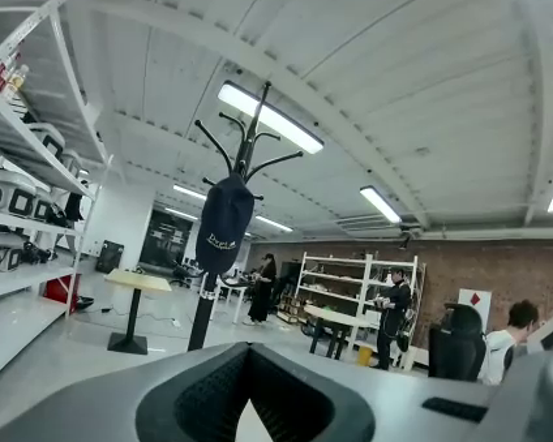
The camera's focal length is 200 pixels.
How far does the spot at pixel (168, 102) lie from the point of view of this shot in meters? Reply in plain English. It's roughly 2.09 m from the lens.
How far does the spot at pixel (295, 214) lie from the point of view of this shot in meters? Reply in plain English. It's roughly 5.12 m from the lens.
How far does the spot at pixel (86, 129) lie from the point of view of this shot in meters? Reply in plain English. It's roughly 1.05 m from the lens.
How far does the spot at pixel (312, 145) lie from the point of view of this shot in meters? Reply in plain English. It's roughly 2.01 m from the lens.
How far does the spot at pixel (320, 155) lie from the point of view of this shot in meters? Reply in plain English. It's roughly 2.72 m from the lens.
